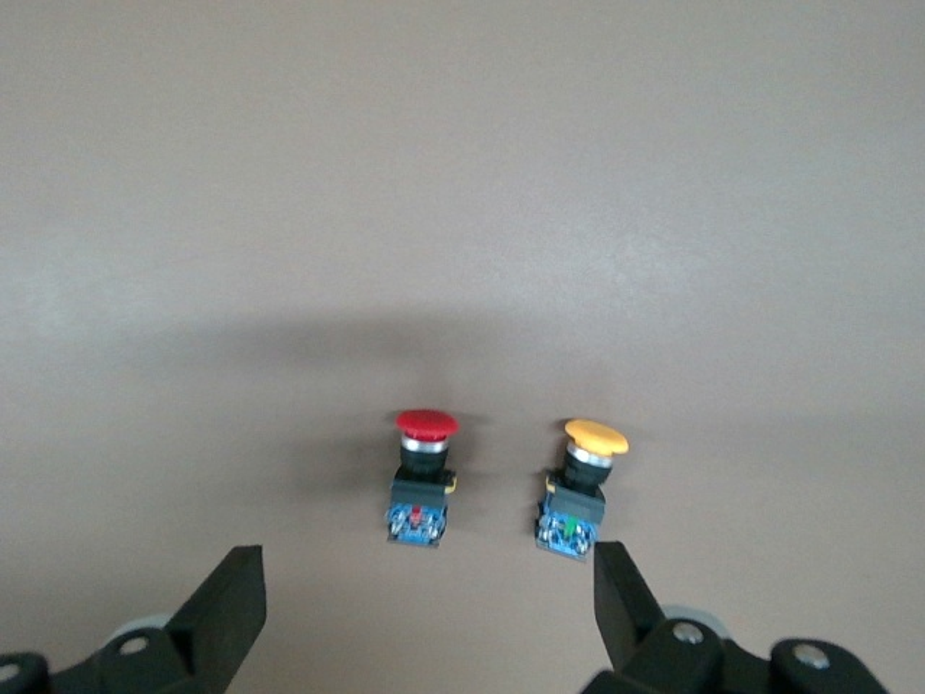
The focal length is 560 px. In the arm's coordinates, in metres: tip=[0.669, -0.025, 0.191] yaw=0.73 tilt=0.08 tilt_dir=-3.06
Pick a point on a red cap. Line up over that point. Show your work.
Red cap: pixel (422, 425)
Going straight down, the gripper lands at: (465, 422)
Error right in the picture ≈ -0.024 m
Error up in the picture ≈ 0.004 m
Picture right, in the arm's axes = (cos(yaw), sin(yaw)) = (cos(0.73), sin(0.73)) = (0.745, 0.667)
Picture up, in the arm's axes = (-sin(yaw), cos(yaw)) = (-0.667, 0.745)
Move = error right * picture right + error up * picture up = -0.024 * (0.745, 0.667) + 0.004 * (-0.667, 0.745) = (-0.021, -0.013) m
New position = tip + move = (0.669, -0.025) + (-0.021, -0.013) = (0.648, -0.038) m
Distance to move = sqrt((-0.021)^2 + (-0.013)^2) = 0.025 m
Lined up already (within 0.02 m)? 0.025 >= 0.02, so no
